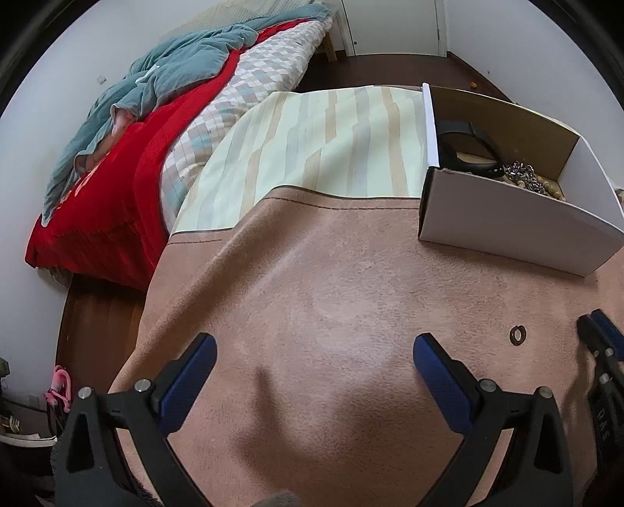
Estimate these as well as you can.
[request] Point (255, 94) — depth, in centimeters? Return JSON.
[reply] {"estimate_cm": 35.5}
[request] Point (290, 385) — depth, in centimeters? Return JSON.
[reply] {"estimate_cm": 13.7}
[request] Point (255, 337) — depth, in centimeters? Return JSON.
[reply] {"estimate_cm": 15.5}
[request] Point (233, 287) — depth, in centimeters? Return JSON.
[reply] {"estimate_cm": 16.9}
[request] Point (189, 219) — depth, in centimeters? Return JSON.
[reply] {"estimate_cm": 22.0}
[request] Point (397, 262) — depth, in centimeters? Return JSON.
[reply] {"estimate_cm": 15.6}
